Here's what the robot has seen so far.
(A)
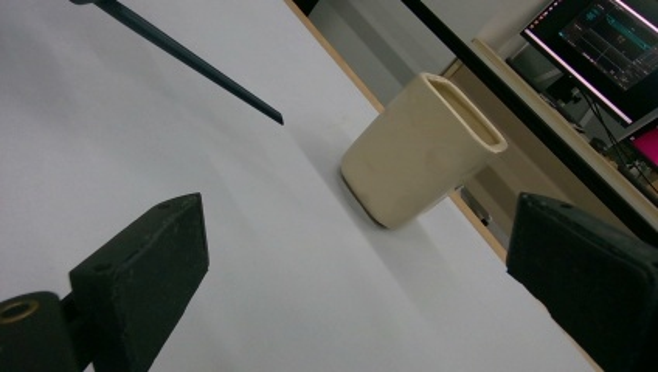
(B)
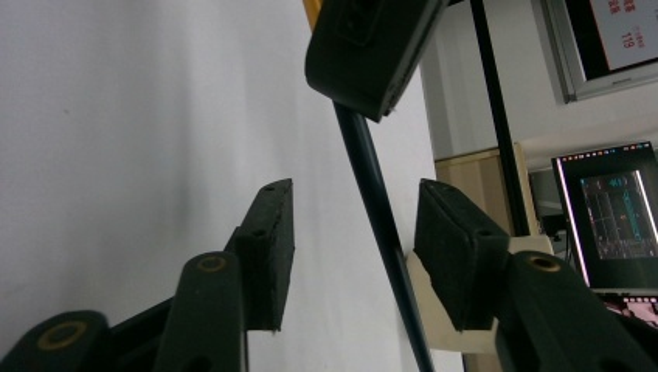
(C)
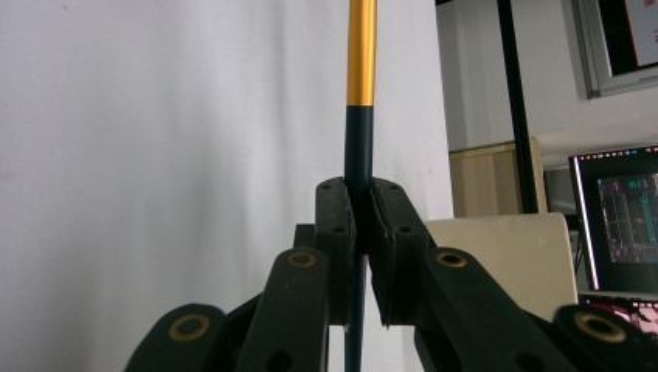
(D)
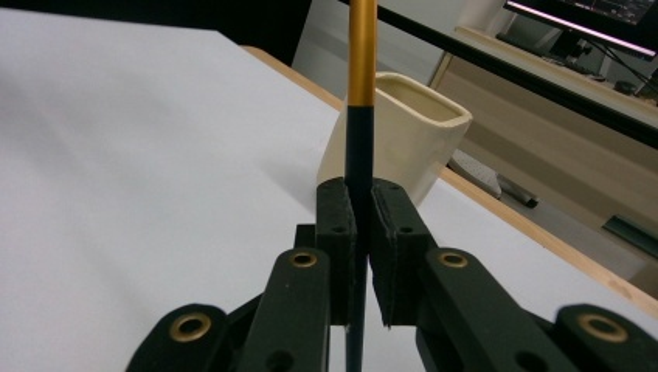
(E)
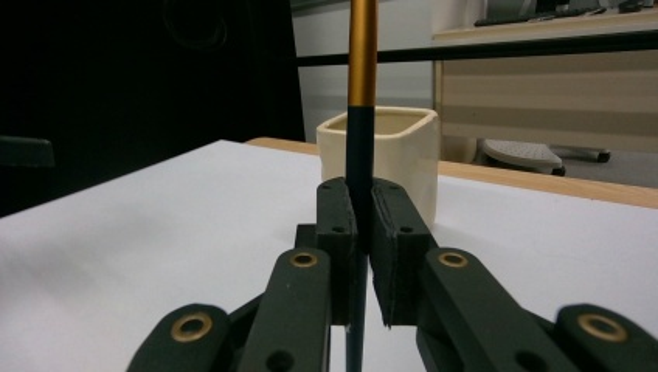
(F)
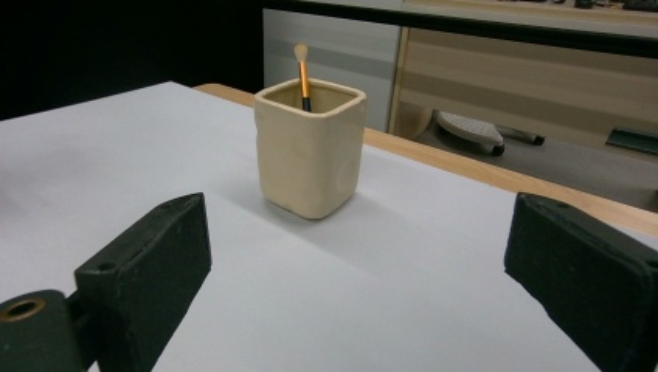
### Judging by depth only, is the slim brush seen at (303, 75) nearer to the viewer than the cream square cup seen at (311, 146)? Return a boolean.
False

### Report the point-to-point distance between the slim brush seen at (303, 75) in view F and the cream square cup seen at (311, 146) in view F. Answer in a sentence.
The actual distance between the slim brush seen at (303, 75) in view F and the cream square cup seen at (311, 146) in view F is close to 9.6 cm.

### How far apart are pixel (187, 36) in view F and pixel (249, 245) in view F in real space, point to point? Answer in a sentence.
The estimated distance from pixel (249, 245) in view F to pixel (187, 36) in view F is 145.5 cm.

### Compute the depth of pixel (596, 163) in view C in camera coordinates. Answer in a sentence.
The depth of pixel (596, 163) in view C is 149.9 cm.

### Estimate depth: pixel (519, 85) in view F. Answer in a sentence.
In camera coordinates, pixel (519, 85) in view F has a depth of 124.0 cm.

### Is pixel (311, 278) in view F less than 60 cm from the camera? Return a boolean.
True

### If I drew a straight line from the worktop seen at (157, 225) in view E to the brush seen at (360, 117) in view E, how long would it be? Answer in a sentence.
Between the worktop seen at (157, 225) in view E and the brush seen at (360, 117) in view E, the distance is 36.6 cm.

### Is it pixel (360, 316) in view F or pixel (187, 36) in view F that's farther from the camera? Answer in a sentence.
As for pixel (360, 316) in view F and pixel (187, 36) in view F, the farther away is pixel (187, 36) in view F.

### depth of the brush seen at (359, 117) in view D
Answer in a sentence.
In camera coordinates, the brush seen at (359, 117) in view D has a depth of 8.5 cm.

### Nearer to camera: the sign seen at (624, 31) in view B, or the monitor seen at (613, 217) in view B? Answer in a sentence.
Between the sign seen at (624, 31) in view B and the monitor seen at (613, 217) in view B, the one more in the foreground is the sign.

